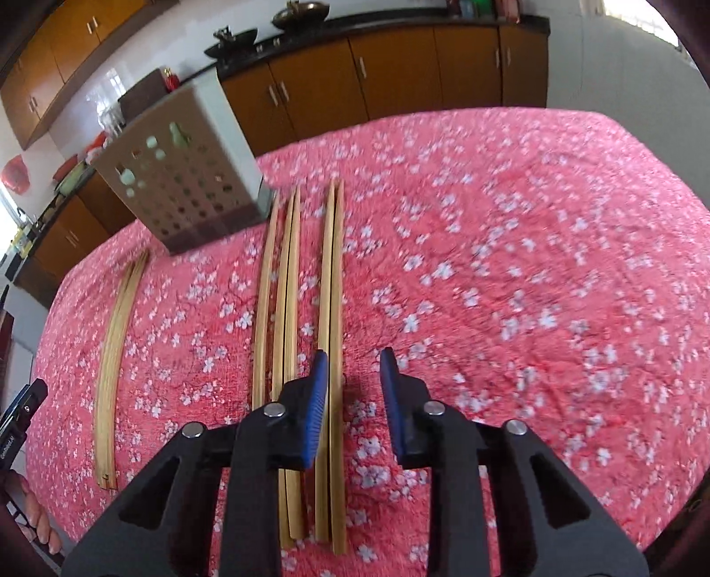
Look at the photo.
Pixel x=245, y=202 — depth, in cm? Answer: About 22.1 centimetres
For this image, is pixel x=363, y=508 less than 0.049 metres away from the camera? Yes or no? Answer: No
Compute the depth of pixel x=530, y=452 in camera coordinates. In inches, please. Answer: About 2.1 inches
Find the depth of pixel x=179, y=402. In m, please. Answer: About 0.148 metres
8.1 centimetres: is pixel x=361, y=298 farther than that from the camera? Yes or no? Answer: Yes
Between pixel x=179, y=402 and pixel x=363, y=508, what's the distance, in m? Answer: About 0.136 metres
